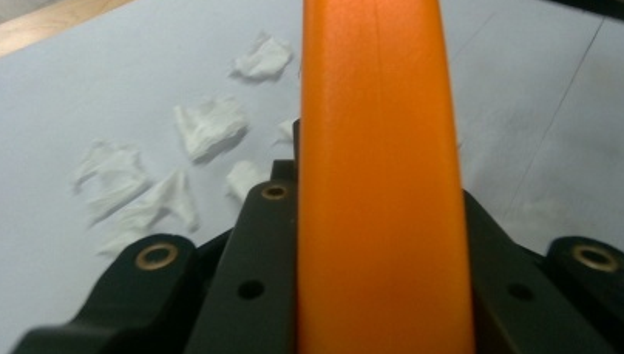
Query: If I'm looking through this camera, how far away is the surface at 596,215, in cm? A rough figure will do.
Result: 20 cm
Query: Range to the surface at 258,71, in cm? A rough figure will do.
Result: 27 cm
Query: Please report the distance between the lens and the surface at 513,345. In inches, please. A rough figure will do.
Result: 2 in
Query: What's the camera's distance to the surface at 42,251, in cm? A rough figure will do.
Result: 19 cm
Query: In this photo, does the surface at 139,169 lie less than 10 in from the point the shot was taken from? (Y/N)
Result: Y
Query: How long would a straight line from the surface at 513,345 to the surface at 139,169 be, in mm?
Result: 222 mm
